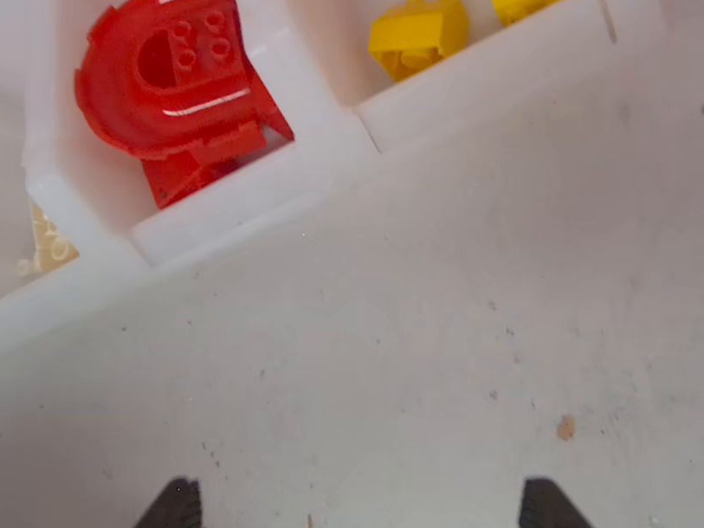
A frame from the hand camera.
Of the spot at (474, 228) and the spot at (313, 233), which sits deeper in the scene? spot at (313, 233)
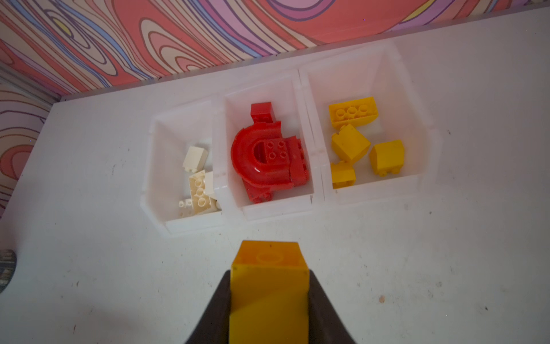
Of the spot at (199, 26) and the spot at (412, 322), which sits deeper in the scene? spot at (199, 26)
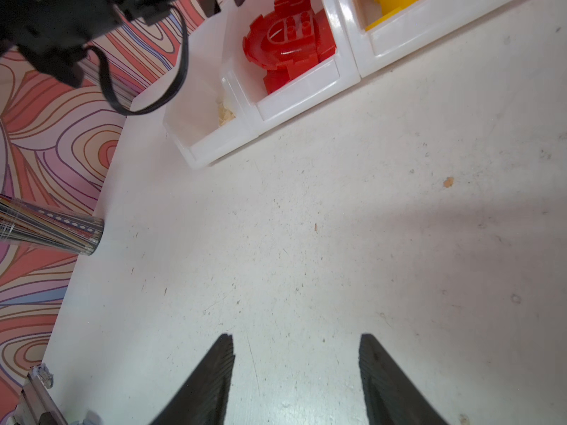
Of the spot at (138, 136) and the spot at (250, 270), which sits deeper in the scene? spot at (138, 136)
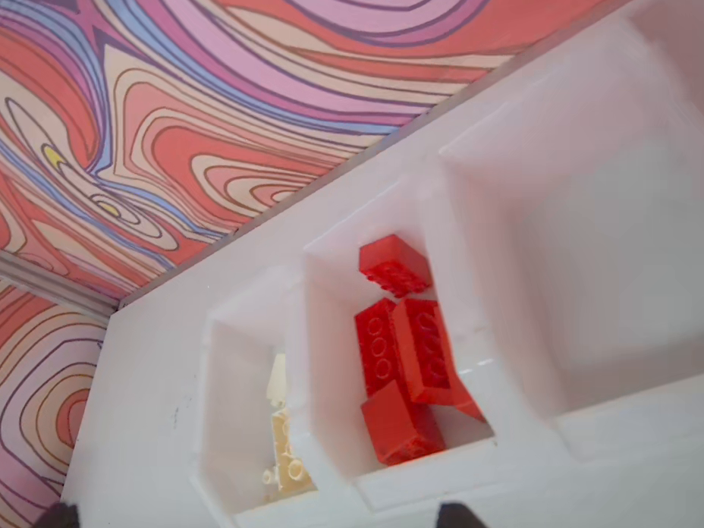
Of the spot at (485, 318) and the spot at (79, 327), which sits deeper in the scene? spot at (79, 327)
